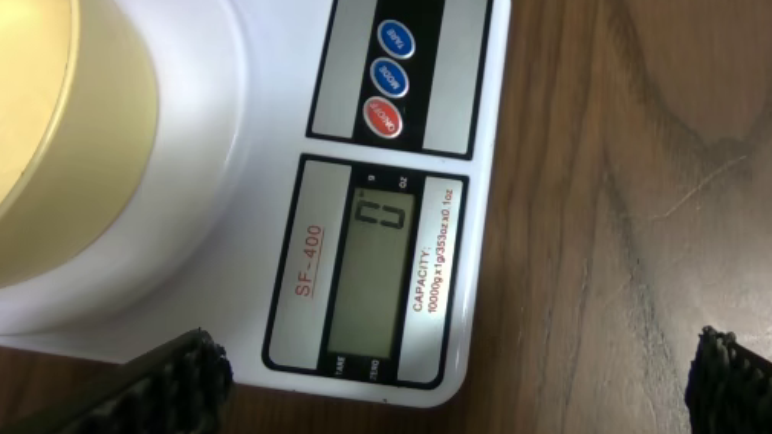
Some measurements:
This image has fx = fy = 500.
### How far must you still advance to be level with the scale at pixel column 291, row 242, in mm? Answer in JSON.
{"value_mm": 65}

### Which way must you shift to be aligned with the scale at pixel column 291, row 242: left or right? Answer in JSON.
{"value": "left"}

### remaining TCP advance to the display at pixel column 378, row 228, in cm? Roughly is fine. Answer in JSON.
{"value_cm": 7}

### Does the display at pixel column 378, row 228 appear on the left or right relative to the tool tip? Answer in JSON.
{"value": "left"}

